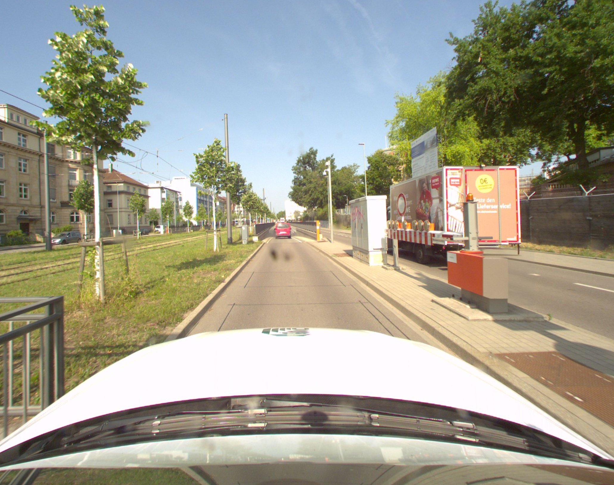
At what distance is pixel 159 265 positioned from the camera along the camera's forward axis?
10.8 meters

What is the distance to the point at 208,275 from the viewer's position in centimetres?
814

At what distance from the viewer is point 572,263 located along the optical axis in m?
9.83

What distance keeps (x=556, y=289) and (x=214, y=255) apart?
1173 centimetres

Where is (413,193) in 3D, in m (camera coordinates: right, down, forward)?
(3.66, -1.73, 10.41)

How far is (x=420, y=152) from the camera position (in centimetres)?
2798

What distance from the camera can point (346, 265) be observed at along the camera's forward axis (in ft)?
31.5

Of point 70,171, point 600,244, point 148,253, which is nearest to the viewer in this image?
point 600,244

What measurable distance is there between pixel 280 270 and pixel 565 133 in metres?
21.3

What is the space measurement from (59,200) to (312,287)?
185 ft

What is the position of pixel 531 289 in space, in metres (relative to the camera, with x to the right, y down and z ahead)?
(4.78, 0.97, 6.79)

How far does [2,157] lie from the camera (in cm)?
3452

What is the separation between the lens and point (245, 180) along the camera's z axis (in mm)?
24779

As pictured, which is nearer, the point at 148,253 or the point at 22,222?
the point at 148,253

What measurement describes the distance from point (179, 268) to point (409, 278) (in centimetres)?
677

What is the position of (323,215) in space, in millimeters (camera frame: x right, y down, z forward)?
(3162, -5836, 62137)

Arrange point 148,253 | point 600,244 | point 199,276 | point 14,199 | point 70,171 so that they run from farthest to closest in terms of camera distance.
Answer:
point 70,171
point 14,199
point 148,253
point 600,244
point 199,276

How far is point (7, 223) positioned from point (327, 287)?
164 feet

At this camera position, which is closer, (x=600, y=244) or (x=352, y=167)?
(x=600, y=244)

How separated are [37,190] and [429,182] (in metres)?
55.0

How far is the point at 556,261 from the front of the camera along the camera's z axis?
1032 cm

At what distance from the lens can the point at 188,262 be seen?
36.0 feet

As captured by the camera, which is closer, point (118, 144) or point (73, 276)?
point (118, 144)
